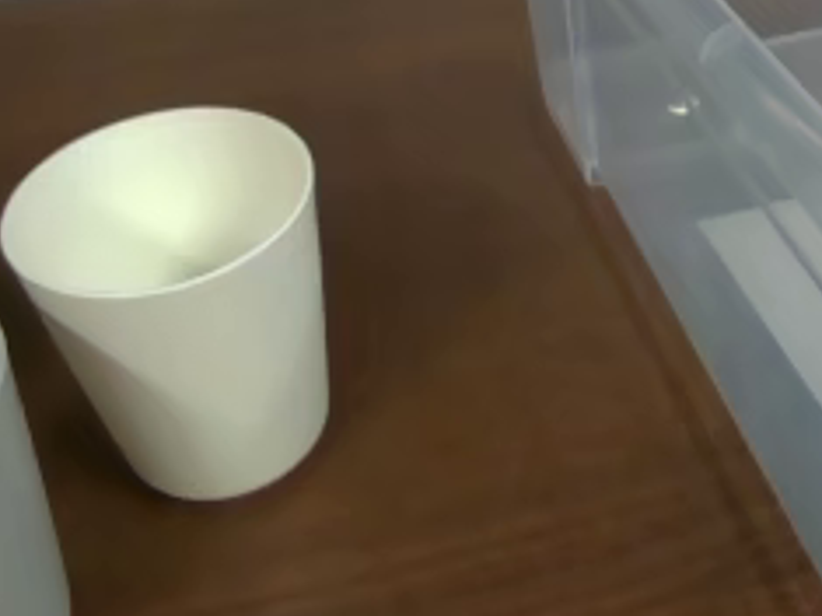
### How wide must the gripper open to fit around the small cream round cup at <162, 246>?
About 2.5 in, judging by the image.

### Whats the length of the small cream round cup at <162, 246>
About 3.9 in, I think.

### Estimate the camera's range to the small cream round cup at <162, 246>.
The camera is 12.6 in from the small cream round cup at <162, 246>.

